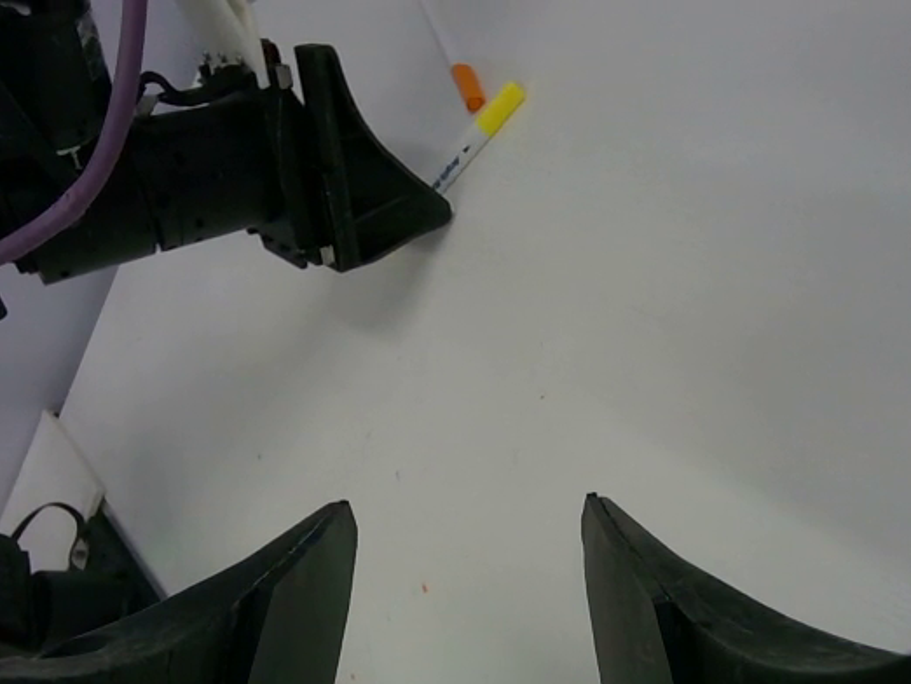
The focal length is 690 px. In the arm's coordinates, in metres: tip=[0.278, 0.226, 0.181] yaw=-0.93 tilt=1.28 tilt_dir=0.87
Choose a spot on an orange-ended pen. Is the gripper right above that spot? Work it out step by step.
Orange-ended pen: at (463, 70)
Spot straight below the gripper: (722, 574)
Offset right in the picture ≈ -0.108 m
Offset up in the picture ≈ 0.295 m
Picture right, in the arm's axes = (cos(yaw), sin(yaw)) = (cos(-0.93), sin(-0.93)) = (0.598, -0.802)
Picture up, in the arm's axes = (-sin(yaw), cos(yaw)) = (0.802, 0.598)
Move = offset right × picture right + offset up × picture up = -0.108 × (0.598, -0.802) + 0.295 × (0.802, 0.598) = (0.172, 0.263) m
Goal = tip + move = (0.278, 0.226) + (0.172, 0.263) = (0.450, 0.489) m
Length of the move = √(0.172² + 0.263²) = 0.314 m
Lined up (within 0.02 m)? 0.314 ≥ 0.02, so no
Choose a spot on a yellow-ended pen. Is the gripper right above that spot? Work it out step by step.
Yellow-ended pen: at (494, 114)
Spot straight below the gripper: (722, 574)
Offset right in the picture ≈ -0.088 m
Offset up in the picture ≈ 0.253 m
Picture right, in the arm's axes = (cos(yaw), sin(yaw)) = (cos(-0.93), sin(-0.93)) = (0.598, -0.802)
Picture up, in the arm's axes = (-sin(yaw), cos(yaw)) = (0.802, 0.598)
Move = offset right × picture right + offset up × picture up = -0.088 × (0.598, -0.802) + 0.253 × (0.802, 0.598) = (0.150, 0.222) m
Goal = tip + move = (0.278, 0.226) + (0.150, 0.222) = (0.428, 0.448) m
Length of the move = √(0.150² + 0.222²) = 0.268 m
Lined up (within 0.02 m)? 0.268 ≥ 0.02, so no
